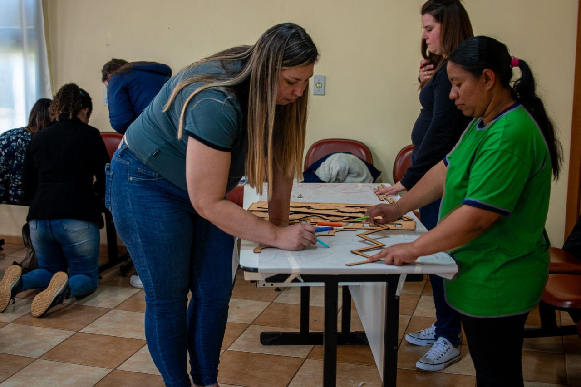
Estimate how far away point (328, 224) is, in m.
1.520
